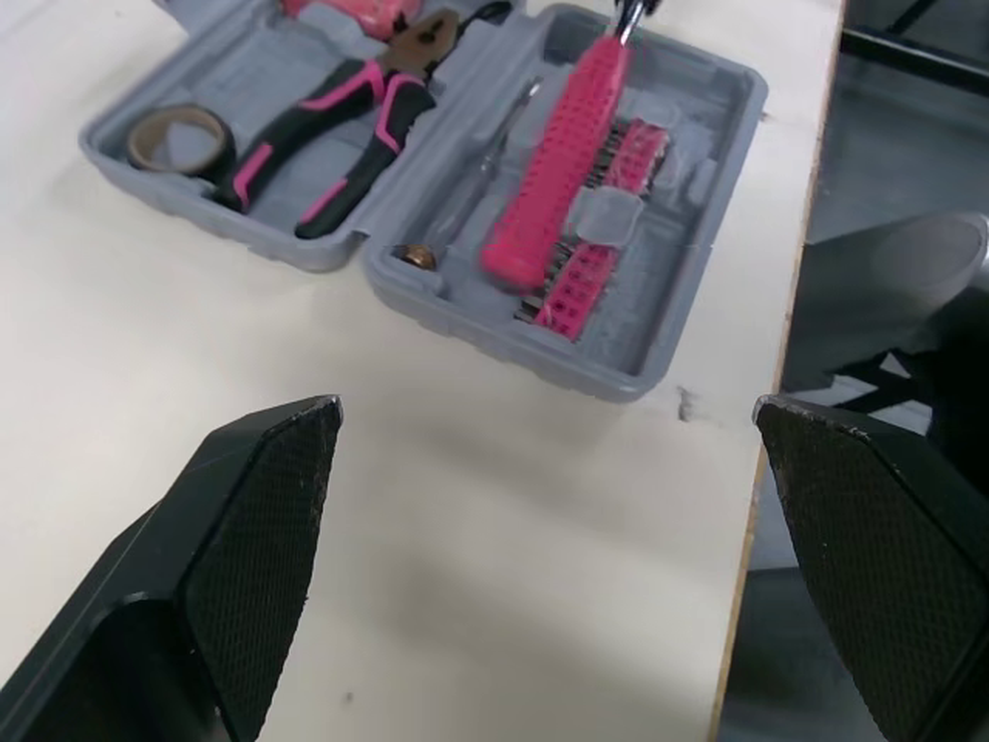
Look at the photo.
To move the view from the pink bit strip over to the tape roll, should the frame pan left or right?
Left
If you sort the pink bit strip and the tape roll by negative x ascending, which is at index 0, the tape roll or the pink bit strip?
The pink bit strip
